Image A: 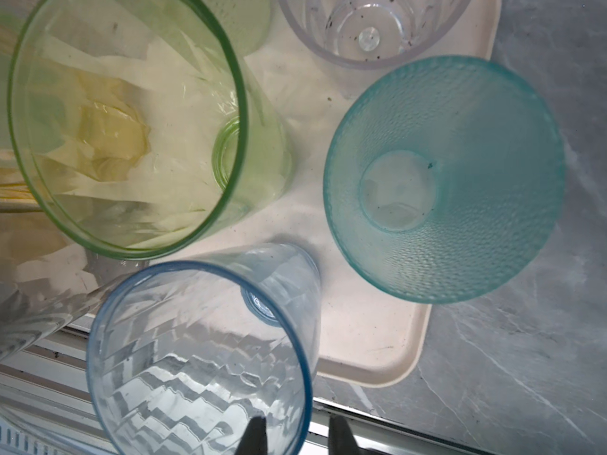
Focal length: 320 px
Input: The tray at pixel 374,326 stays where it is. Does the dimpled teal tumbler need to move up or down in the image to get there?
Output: Down
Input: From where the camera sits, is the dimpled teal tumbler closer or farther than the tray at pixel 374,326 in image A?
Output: Closer
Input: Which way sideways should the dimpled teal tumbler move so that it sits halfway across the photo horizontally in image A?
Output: Left
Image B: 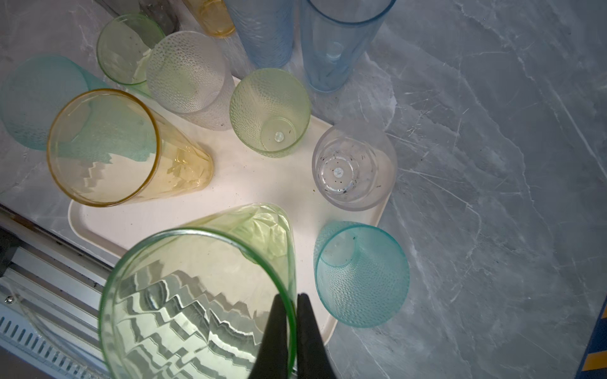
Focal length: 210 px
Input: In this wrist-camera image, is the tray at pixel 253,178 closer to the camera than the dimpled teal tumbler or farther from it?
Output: Farther
